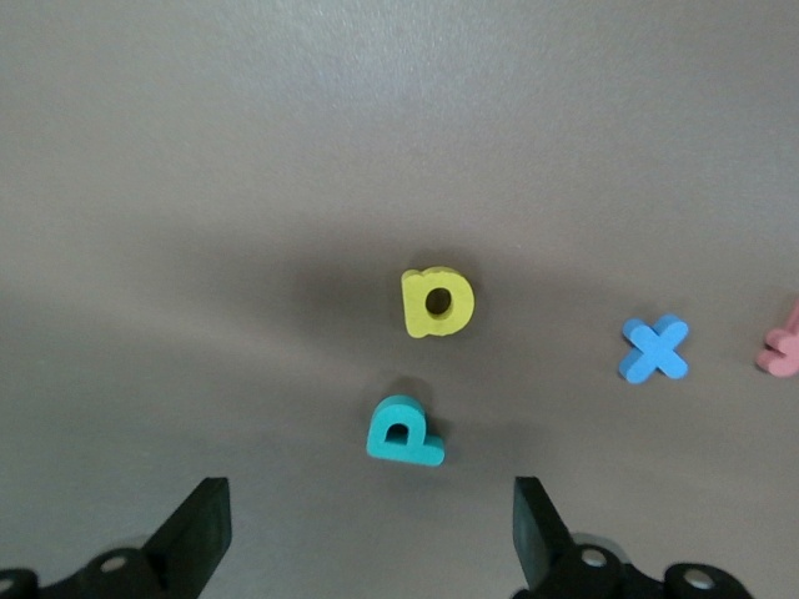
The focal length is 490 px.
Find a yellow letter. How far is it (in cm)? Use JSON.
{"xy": [440, 280], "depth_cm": 16.9}
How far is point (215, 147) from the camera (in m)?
0.159
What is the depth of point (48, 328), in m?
0.175
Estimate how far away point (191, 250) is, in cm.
16.9
